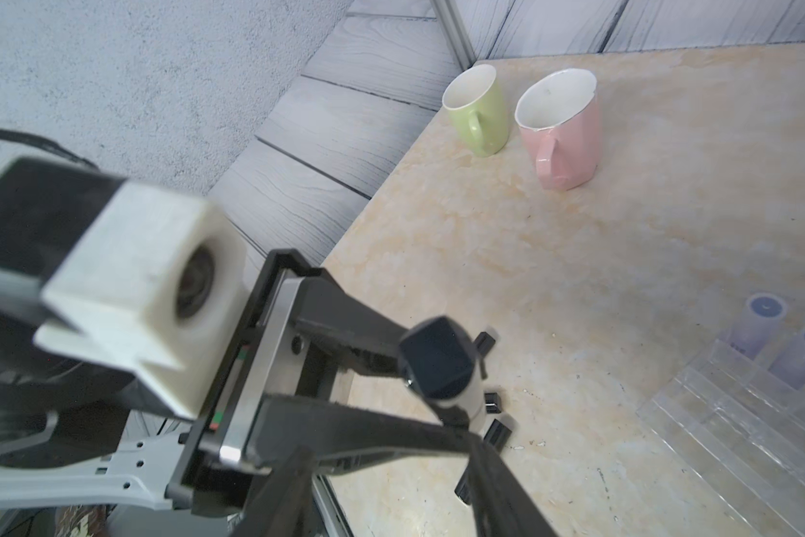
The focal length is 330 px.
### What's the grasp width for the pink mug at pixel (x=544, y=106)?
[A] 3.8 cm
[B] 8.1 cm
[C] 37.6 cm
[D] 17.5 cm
[B]

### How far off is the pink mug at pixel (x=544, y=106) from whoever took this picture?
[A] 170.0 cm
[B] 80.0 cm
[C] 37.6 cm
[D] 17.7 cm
[C]

